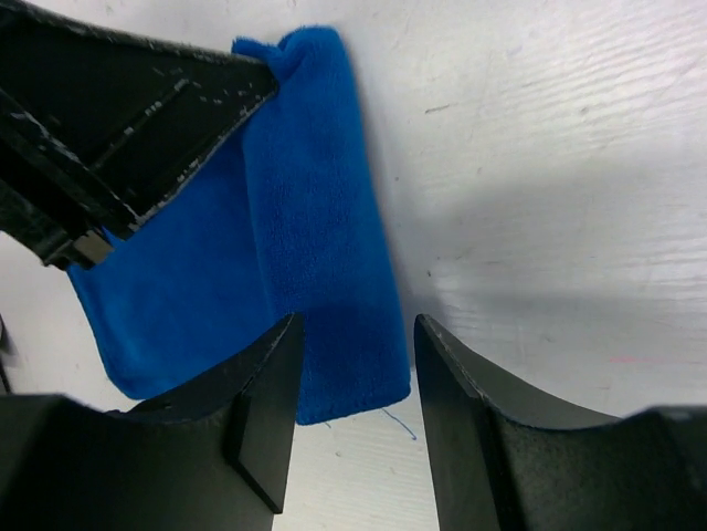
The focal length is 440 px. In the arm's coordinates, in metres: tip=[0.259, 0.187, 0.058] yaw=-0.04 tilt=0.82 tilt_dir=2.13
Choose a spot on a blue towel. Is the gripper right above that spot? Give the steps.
Blue towel: pixel (271, 235)
Going straight down, the gripper lands at: (401, 300)
Offset right in the image ≈ -0.054 m
Offset up in the image ≈ 0.025 m
Image right, in the arm's axes = (cos(yaw), sin(yaw)) = (cos(-0.04), sin(-0.04)) = (0.999, -0.040)
Image up, in the arm's axes = (-sin(yaw), cos(yaw)) = (0.040, 0.999)
Move = offset right × image right + offset up × image up = -0.054 × (0.999, -0.040) + 0.025 × (0.040, 0.999) = (-0.053, 0.027) m
Target = tip + move = (0.259, 0.187) + (-0.053, 0.027) = (0.206, 0.214) m
Length of the move = √((-0.053)² + 0.027²) = 0.059 m
Lined up (within 0.02 m)? 0.059 ≥ 0.02, so no
